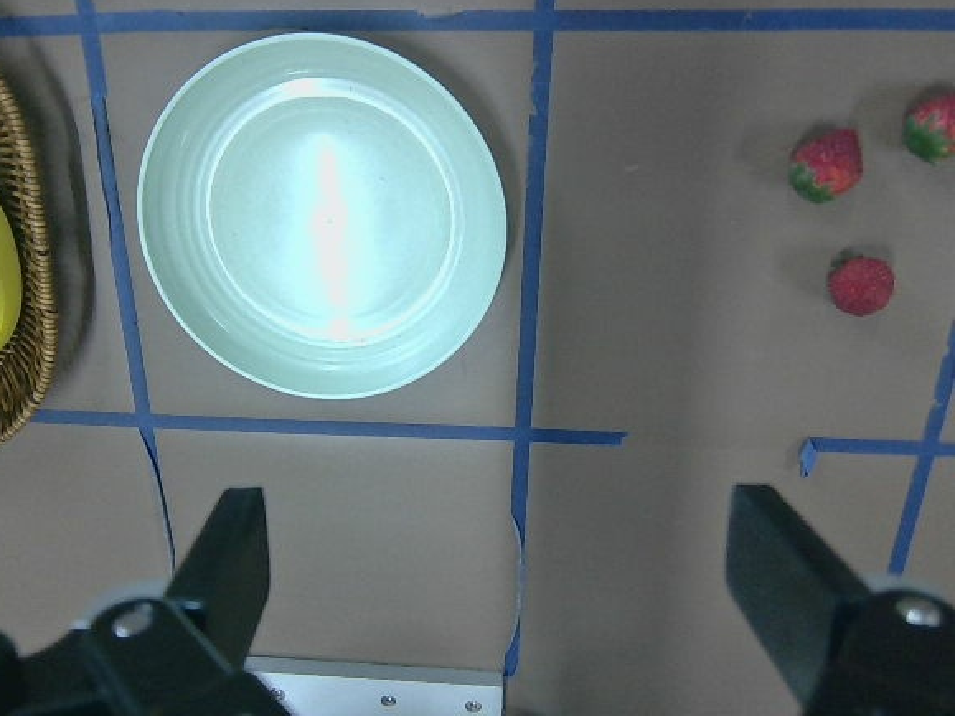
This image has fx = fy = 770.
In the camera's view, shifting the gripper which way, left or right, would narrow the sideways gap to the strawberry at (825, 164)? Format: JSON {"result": "right"}
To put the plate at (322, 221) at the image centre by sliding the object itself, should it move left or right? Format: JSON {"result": "right"}
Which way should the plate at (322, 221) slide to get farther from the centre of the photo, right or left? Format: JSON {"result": "left"}
